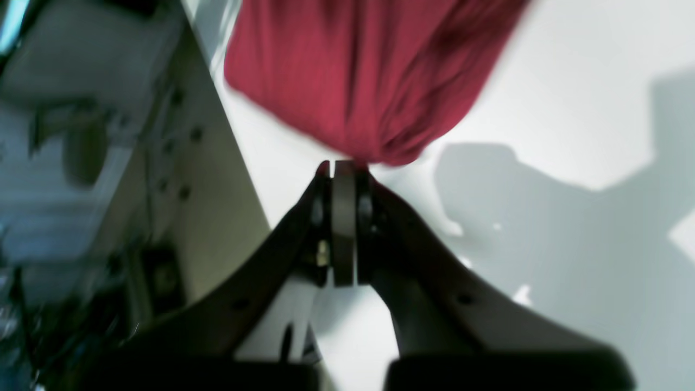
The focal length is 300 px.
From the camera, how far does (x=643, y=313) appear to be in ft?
0.429

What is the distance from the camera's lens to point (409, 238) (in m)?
0.077

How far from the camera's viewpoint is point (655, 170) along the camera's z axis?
4.97 inches

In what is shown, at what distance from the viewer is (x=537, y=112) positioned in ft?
0.494

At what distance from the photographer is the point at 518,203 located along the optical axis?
0.526 ft

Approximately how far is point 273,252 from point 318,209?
2.3 cm

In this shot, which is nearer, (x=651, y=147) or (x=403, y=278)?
(x=403, y=278)

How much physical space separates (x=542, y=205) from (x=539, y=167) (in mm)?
20

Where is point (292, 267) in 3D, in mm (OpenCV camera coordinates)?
(-13, 17, 68)

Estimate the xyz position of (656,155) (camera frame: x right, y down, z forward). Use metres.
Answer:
(0.132, -0.018, 0.126)

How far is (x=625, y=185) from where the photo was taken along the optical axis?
5.21 inches

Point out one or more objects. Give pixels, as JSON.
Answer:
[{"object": "T-shirt", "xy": [370, 70]}]

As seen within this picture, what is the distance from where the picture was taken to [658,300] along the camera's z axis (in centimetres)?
12.8

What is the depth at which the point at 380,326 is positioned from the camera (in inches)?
8.64

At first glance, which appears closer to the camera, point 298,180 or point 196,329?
point 196,329

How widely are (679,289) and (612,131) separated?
7.3 centimetres

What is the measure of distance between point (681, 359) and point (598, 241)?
56 millimetres

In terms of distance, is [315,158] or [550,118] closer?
[550,118]
